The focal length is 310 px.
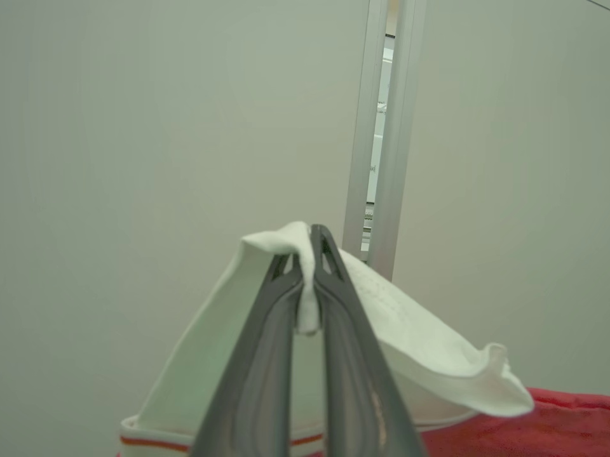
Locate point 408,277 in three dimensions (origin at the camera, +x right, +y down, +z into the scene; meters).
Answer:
(0.155, 0.072, 0.469)

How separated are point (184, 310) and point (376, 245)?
0.916 ft

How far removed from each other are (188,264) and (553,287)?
592 millimetres

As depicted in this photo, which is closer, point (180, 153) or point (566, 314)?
point (180, 153)

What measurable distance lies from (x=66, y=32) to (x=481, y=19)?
57.0 cm

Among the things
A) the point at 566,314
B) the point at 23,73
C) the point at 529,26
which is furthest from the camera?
the point at 566,314

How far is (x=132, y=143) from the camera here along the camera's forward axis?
37.0cm

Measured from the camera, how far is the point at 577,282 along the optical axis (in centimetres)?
54.7

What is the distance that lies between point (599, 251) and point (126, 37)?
81.9cm

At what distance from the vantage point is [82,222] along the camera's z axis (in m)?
0.36

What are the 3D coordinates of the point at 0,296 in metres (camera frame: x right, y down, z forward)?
(-0.361, 0.082, 0.346)

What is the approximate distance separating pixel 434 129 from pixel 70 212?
0.50 metres

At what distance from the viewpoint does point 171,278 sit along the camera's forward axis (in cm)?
39.1

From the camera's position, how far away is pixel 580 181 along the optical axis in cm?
53.0

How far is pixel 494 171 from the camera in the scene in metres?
0.49

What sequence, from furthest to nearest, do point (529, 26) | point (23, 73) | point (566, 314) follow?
point (566, 314)
point (529, 26)
point (23, 73)

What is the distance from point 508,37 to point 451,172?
0.23 m

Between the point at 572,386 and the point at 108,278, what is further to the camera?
the point at 572,386

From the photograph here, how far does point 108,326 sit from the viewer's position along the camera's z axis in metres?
0.38

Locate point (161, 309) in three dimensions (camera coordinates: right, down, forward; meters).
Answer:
(-0.183, 0.103, 0.391)

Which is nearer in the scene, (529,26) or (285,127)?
(285,127)

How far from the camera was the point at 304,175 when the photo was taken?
0.42 metres

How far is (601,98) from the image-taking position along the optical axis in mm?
527
